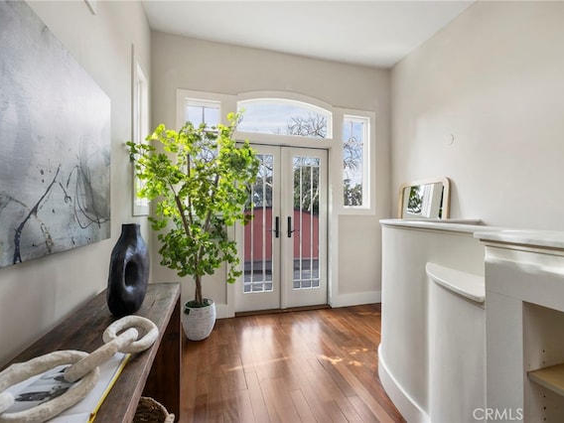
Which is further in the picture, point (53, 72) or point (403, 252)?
point (403, 252)

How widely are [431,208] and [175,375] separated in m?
3.02

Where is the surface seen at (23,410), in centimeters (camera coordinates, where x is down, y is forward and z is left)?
(39, 55, 51)

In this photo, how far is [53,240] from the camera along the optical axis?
1.00m

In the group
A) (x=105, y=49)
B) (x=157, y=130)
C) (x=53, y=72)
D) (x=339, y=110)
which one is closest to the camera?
(x=53, y=72)

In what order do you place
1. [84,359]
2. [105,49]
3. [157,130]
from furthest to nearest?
[157,130] → [105,49] → [84,359]

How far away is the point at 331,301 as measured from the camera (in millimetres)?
3622

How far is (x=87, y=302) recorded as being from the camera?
1354mm

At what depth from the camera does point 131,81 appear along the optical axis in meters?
2.16

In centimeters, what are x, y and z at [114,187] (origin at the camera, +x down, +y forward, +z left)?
(-15, 175, 105)

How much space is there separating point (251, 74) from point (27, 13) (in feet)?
9.02

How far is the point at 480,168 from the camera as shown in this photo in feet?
8.89

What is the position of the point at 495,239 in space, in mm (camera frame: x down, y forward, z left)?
(102, 1002, -776)

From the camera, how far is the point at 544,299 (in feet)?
2.81

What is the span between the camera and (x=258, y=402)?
1793 mm

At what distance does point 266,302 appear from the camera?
137 inches

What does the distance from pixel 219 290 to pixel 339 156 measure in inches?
89.4

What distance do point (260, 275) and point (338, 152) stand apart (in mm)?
1899

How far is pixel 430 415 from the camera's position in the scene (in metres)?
1.41

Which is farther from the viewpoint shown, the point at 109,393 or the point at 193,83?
the point at 193,83

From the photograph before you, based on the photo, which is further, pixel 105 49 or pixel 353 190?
pixel 353 190

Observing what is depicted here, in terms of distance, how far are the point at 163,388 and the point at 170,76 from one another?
2988 millimetres

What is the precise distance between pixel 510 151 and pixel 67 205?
10.5 ft
